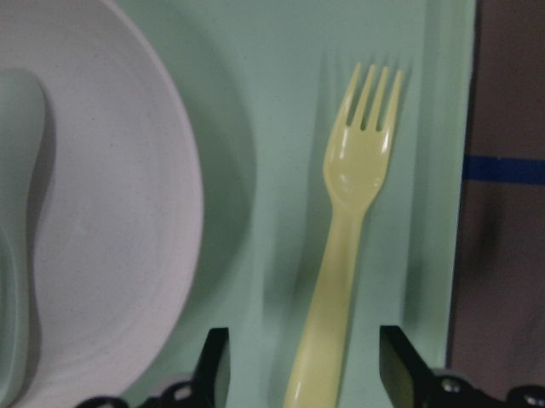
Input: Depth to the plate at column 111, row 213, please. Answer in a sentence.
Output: It's about 17.8cm away.
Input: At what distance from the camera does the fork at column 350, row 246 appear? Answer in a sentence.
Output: That's 16.6cm.
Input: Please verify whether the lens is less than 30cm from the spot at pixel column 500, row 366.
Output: Yes
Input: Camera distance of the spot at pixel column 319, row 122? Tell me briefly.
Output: 16.7cm or so.
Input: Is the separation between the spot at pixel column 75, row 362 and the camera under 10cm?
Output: No
